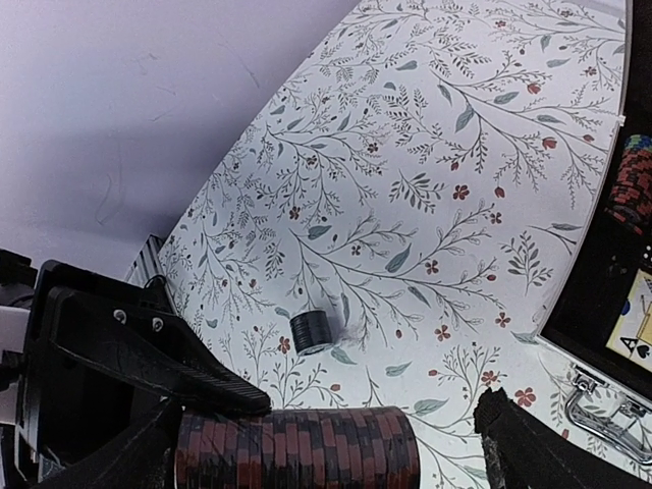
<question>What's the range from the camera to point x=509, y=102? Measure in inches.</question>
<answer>12.5 inches</answer>
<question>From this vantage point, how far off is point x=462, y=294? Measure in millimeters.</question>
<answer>289 millimeters</answer>
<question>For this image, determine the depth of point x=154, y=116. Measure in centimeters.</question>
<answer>52.9 centimeters</answer>
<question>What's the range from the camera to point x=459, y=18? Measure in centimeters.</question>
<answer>39.3 centimeters</answer>
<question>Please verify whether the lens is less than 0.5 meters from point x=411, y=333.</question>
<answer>Yes</answer>
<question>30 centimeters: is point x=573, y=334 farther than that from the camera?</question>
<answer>No</answer>
